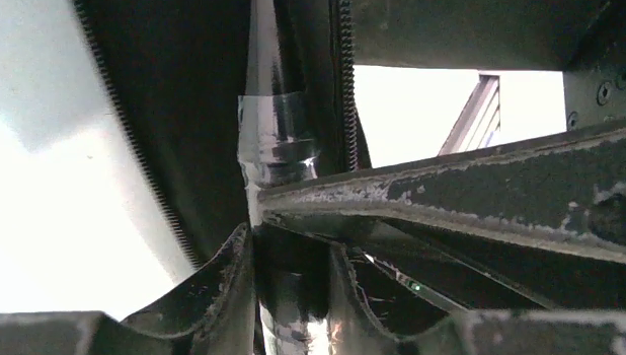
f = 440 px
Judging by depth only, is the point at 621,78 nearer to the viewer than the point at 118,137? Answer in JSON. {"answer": true}
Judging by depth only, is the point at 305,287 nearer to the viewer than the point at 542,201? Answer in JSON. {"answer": false}
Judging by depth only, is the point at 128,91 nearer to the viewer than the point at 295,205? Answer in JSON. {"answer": false}
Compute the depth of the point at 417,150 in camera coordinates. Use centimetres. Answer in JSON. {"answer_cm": 41.4}
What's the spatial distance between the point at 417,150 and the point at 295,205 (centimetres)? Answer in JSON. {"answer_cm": 32.6}
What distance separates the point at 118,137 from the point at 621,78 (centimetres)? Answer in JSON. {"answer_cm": 16.3}
